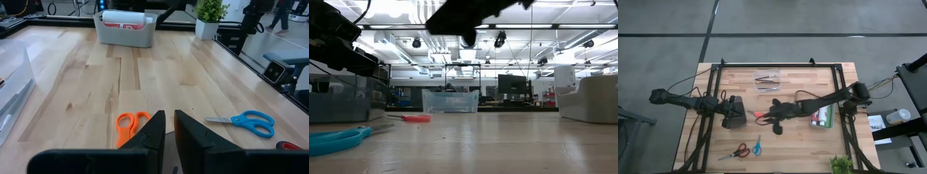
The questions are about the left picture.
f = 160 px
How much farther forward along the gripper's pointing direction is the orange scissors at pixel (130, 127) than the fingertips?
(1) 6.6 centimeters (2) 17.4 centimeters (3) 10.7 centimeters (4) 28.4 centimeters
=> (3) 10.7 centimeters
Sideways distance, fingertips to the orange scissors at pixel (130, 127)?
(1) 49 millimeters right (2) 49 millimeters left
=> (2) 49 millimeters left
